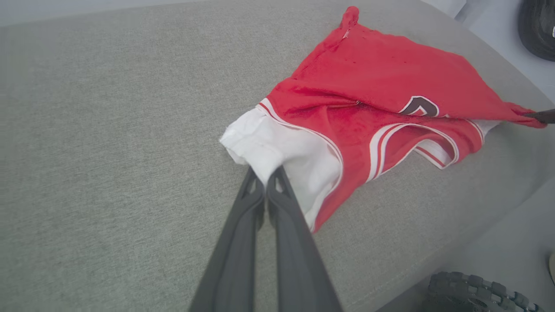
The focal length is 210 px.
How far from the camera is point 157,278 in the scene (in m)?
0.157

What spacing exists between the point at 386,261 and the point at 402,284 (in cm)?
2.6

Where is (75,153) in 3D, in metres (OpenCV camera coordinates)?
(-0.187, 0.005, 0.188)

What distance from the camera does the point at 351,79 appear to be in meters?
0.268

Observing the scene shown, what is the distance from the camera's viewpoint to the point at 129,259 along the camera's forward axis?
0.159 meters

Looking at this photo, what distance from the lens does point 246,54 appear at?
0.288 metres

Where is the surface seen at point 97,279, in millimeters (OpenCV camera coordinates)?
(-134, 97, 149)

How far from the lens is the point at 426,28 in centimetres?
41.8

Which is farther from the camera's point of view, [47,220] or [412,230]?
[412,230]

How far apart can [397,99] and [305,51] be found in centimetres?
14.3

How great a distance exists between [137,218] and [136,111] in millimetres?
112

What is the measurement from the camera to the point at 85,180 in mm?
178

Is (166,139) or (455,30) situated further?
(455,30)

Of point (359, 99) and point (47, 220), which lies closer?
point (47, 220)

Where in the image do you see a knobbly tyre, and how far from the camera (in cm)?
[472,290], 39.9 cm

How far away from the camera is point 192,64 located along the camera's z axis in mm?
264

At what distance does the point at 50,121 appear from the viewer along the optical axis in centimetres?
20.1

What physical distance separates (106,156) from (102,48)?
0.566ft
